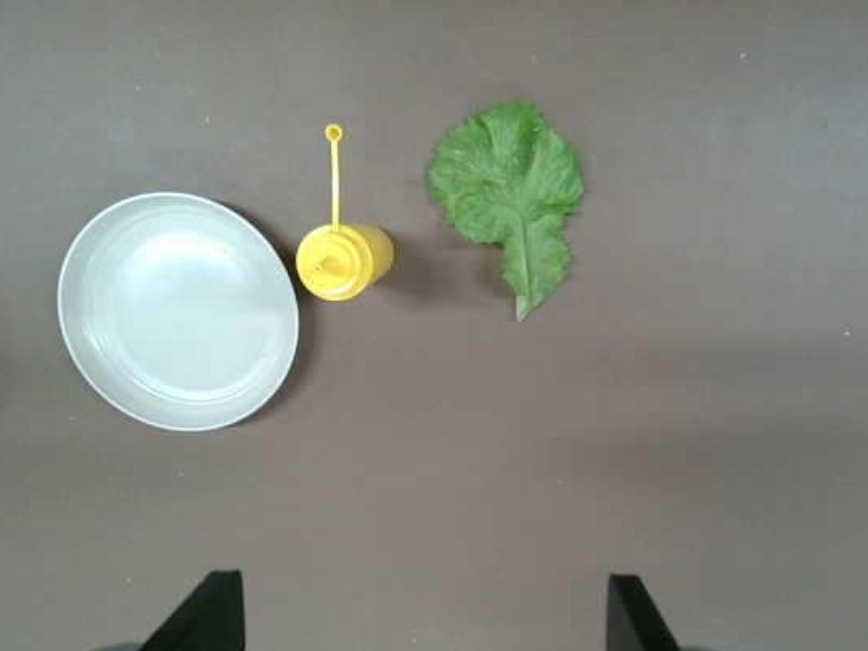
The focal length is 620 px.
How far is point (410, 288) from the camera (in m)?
0.530
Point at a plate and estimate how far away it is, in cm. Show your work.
Pixel: (176, 299)
Opposite edges: (58, 311), (298, 311)
Apparent size = 298 - 58 = 240 px
True size ≈ 19.8 cm
Depth = focal length · true size / apparent size = 620 · 19.8 / 240 = 51.1 cm
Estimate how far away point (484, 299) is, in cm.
53.2
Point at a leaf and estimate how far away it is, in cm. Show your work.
Pixel: (505, 176)
Opposite edges: (464, 122), (567, 264)
Apparent size = √((567 - 464)² + (264 - 122)²) = 175 px
True size ≈ 14.1 cm
Depth = focal length · true size / apparent size = 620 · 14.1 / 175 = 50.0 cm
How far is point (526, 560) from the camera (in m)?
0.583
